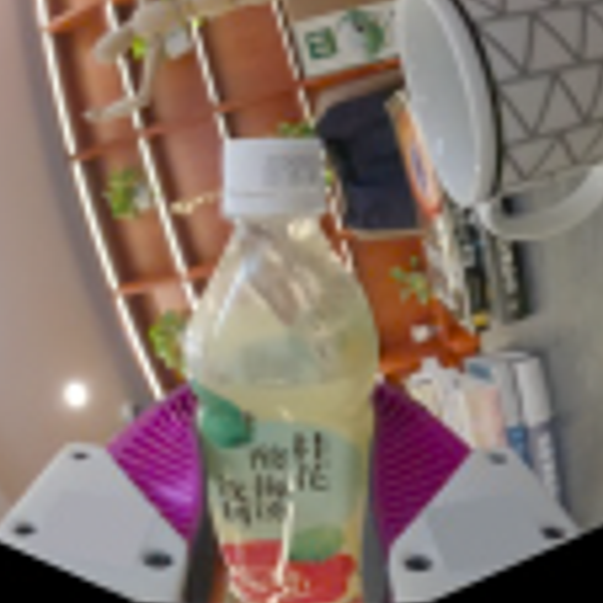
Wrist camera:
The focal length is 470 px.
Q: depth of the white cup at column 568, row 56
Report lengths in feet. Format: JSON
A: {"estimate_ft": 0.4}
Q: depth of pixel column 200, row 274
Report lengths in feet. Format: JSON
A: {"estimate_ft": 8.2}
Q: depth of pixel column 88, row 194
Report lengths in feet. Format: JSON
A: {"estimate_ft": 7.6}
Q: depth of pixel column 98, row 162
Report lengths in feet. Format: JSON
A: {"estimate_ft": 7.8}
Q: depth of pixel column 130, row 13
Report lengths in feet. Format: JSON
A: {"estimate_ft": 6.8}
Q: depth of pixel column 552, row 216
Report lengths in feet. Format: JSON
A: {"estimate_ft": 0.6}
Q: distance camera pixel column 184, row 322
Report lengths in feet. Format: JSON
A: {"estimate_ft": 8.4}
Q: If you stretched a string from pixel column 552, row 216 straight to the white cup at column 568, row 56, how long would it be (feet)? Format: JSON
A: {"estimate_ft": 0.3}
